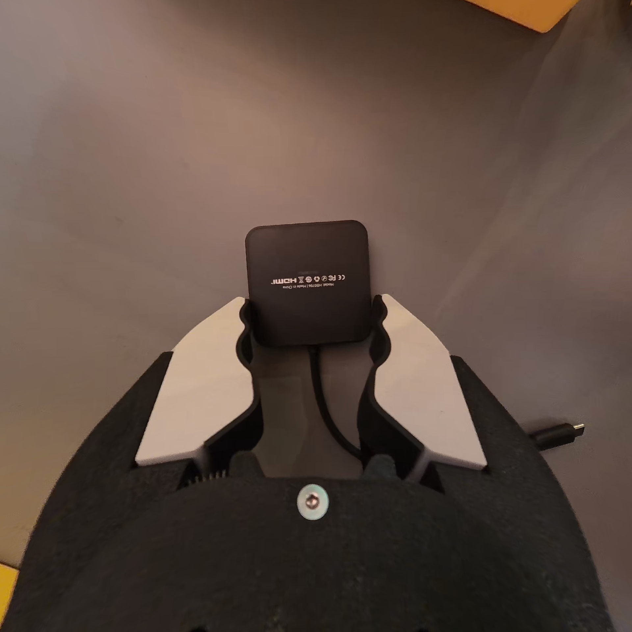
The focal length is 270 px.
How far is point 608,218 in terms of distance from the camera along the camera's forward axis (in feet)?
0.465

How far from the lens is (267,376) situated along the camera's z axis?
14.8cm

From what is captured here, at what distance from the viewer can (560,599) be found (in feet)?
0.138

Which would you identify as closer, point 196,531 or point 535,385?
point 196,531

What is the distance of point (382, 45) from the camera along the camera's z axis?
137mm

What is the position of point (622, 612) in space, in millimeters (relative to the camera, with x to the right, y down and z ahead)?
(177, 172, 153)

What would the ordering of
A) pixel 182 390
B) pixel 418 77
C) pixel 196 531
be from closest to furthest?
pixel 196 531 < pixel 182 390 < pixel 418 77

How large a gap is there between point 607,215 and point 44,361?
0.317 meters

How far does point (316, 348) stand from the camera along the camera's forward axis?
0.473 feet

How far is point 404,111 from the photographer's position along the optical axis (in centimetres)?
13.9

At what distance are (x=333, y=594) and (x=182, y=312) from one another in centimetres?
13.8

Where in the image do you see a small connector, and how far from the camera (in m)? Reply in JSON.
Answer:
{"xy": [561, 434], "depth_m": 0.143}

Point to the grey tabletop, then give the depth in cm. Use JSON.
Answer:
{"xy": [171, 154], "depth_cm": 14.1}

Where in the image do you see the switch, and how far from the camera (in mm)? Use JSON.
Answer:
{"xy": [307, 283], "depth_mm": 131}

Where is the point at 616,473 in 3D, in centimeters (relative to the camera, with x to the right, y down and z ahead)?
(16.9, 8.9, 14.9)

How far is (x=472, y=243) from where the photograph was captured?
0.143 meters

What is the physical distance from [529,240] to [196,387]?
17.5 centimetres

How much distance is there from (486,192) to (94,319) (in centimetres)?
22.3

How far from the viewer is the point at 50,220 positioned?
143mm

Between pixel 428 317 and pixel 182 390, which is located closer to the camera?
pixel 182 390
